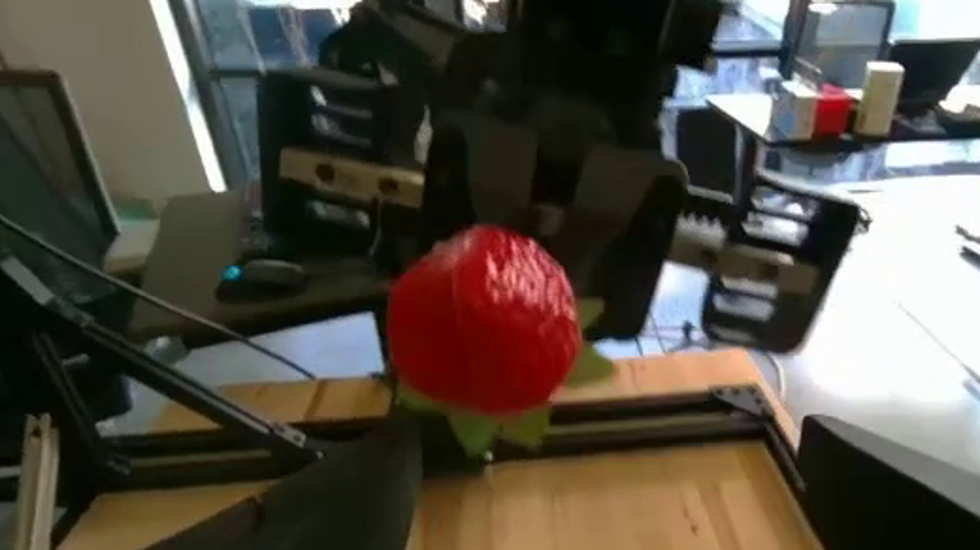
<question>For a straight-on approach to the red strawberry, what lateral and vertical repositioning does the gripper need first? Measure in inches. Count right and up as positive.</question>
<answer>(-0.9, 0.9)</answer>
